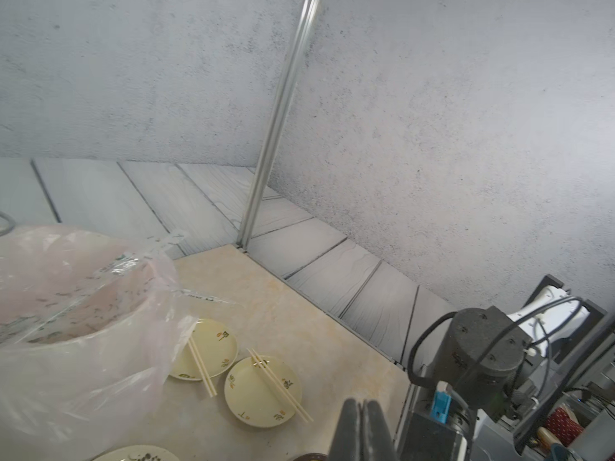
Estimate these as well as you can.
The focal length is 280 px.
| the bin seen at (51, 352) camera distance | 0.273 meters |
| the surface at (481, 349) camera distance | 0.185 meters |
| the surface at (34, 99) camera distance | 0.487 meters |
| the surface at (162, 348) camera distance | 0.362 meters |
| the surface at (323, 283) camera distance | 0.886 meters |
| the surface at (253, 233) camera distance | 0.995 meters |
